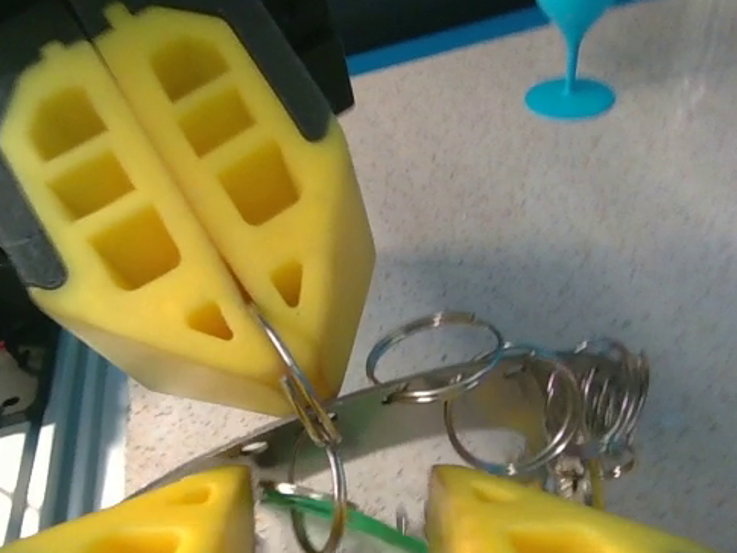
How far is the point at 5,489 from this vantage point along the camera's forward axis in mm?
321

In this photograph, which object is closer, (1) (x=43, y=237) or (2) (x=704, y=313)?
(1) (x=43, y=237)

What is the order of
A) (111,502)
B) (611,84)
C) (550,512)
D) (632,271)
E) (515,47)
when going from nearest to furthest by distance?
1. (550,512)
2. (111,502)
3. (632,271)
4. (611,84)
5. (515,47)

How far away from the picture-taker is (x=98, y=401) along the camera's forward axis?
371 millimetres

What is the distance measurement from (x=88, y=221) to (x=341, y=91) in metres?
0.088

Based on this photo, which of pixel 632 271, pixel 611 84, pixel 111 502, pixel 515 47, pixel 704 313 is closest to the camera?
pixel 111 502

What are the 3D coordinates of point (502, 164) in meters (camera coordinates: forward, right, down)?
(0.476, 0.105, -0.088)

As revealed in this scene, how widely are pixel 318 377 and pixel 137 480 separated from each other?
0.278 metres

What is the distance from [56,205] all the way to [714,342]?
344mm

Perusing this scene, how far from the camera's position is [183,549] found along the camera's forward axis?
0.214ft

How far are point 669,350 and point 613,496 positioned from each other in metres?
0.095

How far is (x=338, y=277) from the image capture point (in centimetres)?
8.6

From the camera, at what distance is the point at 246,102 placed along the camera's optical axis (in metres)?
0.091

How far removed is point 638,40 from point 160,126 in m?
0.621

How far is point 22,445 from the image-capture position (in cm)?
34.3

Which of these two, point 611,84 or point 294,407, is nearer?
point 294,407

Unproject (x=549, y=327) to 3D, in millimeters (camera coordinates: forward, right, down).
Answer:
(355, 105, 30)

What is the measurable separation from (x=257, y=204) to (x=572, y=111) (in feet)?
1.574

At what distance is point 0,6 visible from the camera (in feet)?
0.319

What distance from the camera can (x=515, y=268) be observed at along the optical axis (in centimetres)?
39.2

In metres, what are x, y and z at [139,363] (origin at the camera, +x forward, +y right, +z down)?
(0.086, -0.034, 0.013)

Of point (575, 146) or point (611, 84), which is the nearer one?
point (575, 146)

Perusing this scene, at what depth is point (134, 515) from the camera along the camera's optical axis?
0.072 metres
